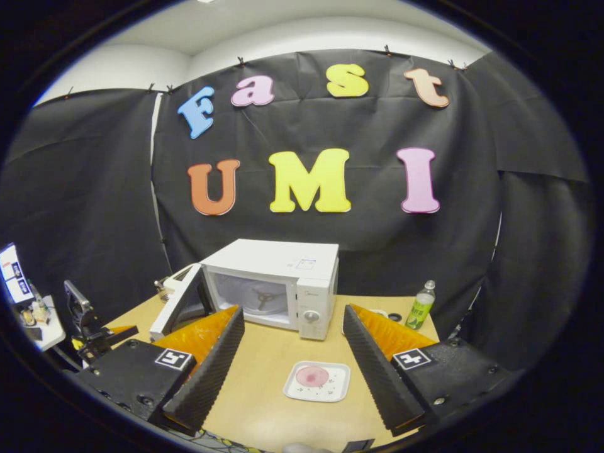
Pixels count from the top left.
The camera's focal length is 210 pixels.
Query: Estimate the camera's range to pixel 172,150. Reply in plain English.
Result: Close to 38.2 inches.
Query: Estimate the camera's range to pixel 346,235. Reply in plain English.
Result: Close to 33.8 inches.
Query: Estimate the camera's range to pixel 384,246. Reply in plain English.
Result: Close to 32.3 inches.
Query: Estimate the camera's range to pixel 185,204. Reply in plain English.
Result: Close to 40.6 inches.
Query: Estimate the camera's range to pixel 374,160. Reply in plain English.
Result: Close to 30.2 inches.
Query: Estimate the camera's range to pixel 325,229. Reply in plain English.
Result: Close to 34.5 inches.
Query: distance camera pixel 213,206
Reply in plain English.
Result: Approximately 39.0 inches.
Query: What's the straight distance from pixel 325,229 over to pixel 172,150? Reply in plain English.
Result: Just about 41.7 inches.
